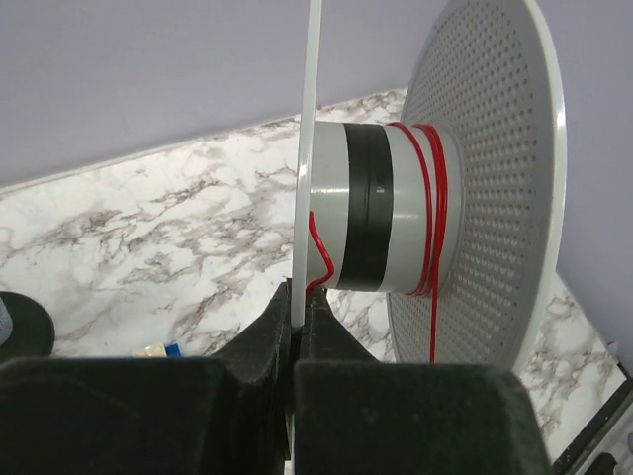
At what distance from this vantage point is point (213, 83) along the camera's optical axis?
0.52m

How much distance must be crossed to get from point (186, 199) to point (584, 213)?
2.334 feet

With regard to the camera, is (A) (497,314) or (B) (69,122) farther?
(B) (69,122)

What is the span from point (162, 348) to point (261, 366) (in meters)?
0.39

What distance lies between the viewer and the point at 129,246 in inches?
20.18

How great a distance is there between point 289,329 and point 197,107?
52.6cm

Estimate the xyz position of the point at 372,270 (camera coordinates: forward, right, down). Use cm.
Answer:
(15.7, 2.1, 1.1)

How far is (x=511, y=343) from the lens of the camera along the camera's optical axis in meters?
0.11

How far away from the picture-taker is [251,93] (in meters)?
0.58

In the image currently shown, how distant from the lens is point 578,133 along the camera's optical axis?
0.68m

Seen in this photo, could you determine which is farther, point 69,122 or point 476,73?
point 69,122

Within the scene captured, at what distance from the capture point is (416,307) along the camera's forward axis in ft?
0.60

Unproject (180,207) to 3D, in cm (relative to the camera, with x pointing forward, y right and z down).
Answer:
(55.6, -19.9, -5.0)

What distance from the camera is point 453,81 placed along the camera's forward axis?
0.508ft

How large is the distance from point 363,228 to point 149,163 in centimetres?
50.5

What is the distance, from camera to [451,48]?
0.518 feet

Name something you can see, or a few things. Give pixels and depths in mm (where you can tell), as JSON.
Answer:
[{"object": "red cable", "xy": [440, 212]}, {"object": "pale grey spool", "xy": [371, 208], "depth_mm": 147}]

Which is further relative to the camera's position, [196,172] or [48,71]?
[196,172]
